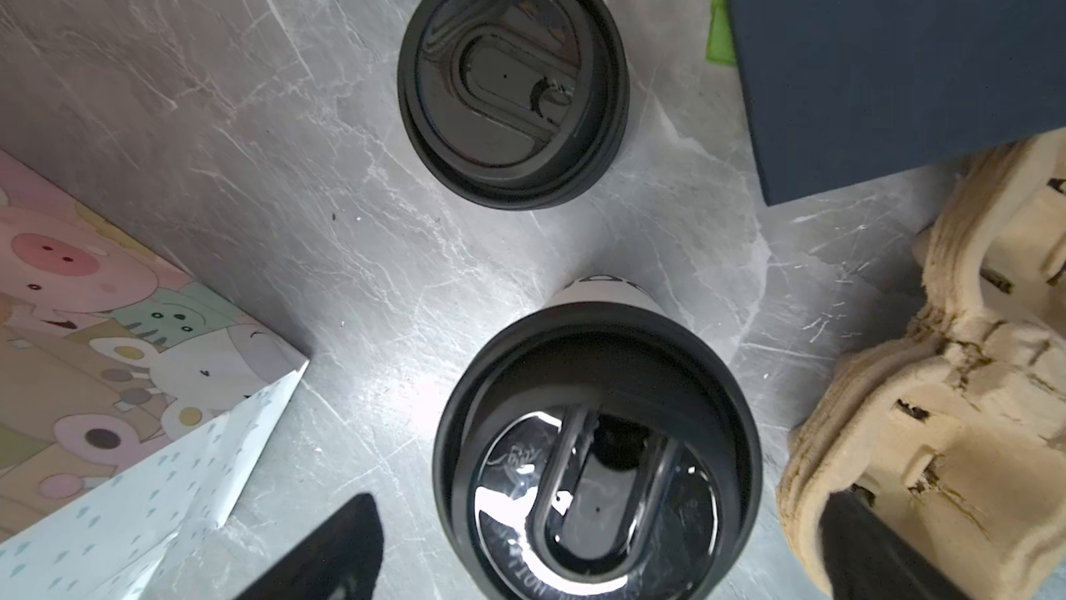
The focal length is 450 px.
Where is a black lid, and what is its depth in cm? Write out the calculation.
Location: (599, 460)
Endpoints: (488, 594), (705, 345)
Apparent size = sqrt((705 - 488)^2 + (594 - 345)^2) = 330 px
Actual size: about 7.8 cm
Distance = focal length * actual size / apparent size = 450 * 7.8 / 330 = 10.6 cm
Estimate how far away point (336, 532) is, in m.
0.08
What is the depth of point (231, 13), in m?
0.21
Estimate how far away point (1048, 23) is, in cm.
14.3
